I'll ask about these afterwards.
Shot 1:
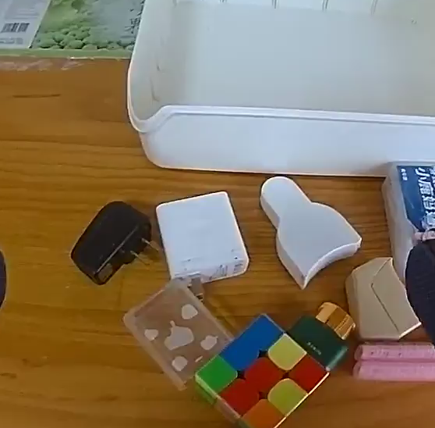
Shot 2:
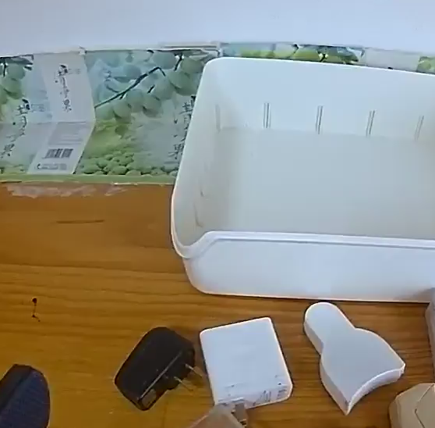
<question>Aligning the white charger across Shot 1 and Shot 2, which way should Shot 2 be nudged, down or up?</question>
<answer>Up</answer>
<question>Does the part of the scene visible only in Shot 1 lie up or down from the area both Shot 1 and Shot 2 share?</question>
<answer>Down</answer>
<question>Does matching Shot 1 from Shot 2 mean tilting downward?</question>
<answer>Yes</answer>
